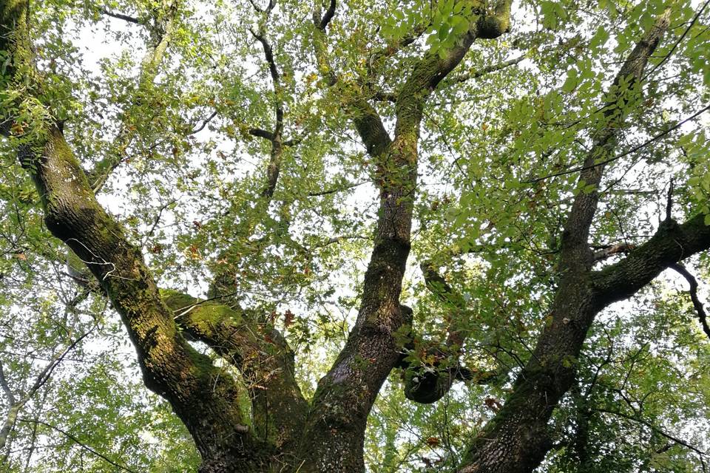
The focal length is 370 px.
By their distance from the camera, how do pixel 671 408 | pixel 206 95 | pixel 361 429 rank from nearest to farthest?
pixel 361 429, pixel 671 408, pixel 206 95

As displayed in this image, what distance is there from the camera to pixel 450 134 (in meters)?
6.17

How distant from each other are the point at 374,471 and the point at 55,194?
172 inches

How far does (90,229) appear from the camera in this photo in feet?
11.6

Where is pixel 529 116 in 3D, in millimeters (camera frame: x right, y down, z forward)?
(1636, -1124, 3467)

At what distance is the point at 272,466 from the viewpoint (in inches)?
123

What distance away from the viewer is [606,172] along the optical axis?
6.01 meters

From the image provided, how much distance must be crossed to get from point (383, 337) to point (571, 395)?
2.58 meters

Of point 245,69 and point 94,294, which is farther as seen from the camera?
point 245,69

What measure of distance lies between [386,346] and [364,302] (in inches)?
20.7

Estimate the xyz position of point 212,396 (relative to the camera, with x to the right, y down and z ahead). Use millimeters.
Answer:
(-1271, 1429, 3309)

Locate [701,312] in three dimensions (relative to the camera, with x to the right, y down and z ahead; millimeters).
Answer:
(4024, 880, 4305)

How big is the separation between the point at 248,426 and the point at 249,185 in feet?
16.7

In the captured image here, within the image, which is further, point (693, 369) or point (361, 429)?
point (693, 369)

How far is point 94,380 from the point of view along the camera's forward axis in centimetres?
917

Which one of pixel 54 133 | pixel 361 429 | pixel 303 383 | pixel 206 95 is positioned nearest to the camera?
pixel 361 429

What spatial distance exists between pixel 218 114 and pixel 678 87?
7.15m

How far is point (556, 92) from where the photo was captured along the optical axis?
121 inches

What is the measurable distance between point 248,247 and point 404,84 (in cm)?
340

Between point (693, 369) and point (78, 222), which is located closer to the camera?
point (78, 222)

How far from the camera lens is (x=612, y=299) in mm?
4023

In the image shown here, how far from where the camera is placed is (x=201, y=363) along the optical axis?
355 cm

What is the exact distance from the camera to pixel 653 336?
5.33 m
